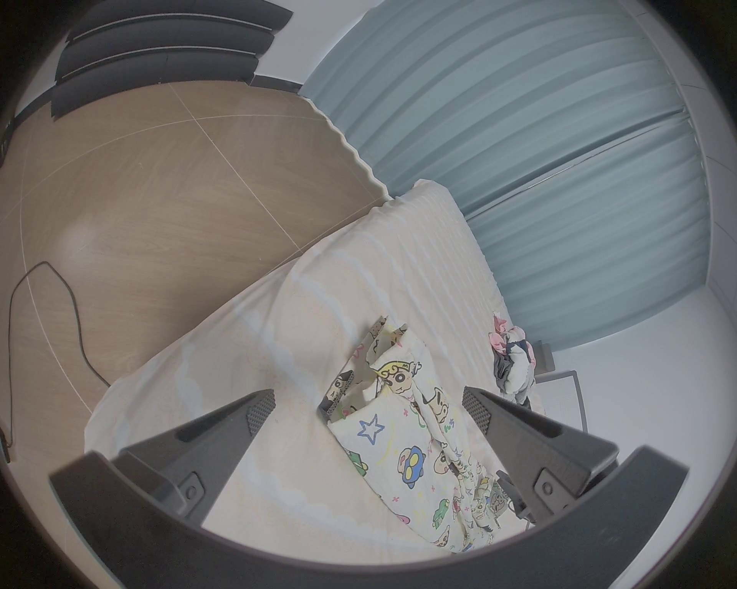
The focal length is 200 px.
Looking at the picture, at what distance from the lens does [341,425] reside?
0.458ft

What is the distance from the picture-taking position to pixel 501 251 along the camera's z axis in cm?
134.2

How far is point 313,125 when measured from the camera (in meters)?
1.121

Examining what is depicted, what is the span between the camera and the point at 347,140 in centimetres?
132.4

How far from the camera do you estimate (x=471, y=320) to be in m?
0.532

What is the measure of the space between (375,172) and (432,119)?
576mm

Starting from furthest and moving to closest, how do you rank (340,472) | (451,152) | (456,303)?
(451,152) → (456,303) → (340,472)

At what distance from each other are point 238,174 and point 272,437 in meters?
0.877

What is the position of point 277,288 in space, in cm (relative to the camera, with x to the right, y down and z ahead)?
(-9.5, -0.6, 19.9)

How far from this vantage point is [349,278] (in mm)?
247

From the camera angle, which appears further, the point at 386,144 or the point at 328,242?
the point at 386,144

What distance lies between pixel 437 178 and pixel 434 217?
2.920 feet

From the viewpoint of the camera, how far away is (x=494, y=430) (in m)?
0.064

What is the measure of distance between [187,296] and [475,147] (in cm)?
163.8

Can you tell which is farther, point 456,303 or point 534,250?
point 534,250

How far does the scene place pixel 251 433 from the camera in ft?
0.223

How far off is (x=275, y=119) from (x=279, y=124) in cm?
4.3

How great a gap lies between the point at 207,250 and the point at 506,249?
5.753 feet

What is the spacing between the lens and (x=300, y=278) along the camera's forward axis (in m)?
0.216

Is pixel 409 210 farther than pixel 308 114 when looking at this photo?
No

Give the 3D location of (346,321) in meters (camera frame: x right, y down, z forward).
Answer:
(-0.024, 0.030, 0.215)

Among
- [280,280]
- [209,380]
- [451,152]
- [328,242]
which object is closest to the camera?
[209,380]

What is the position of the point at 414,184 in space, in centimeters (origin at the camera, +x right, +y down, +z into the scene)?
(27.5, -65.2, 107.8)
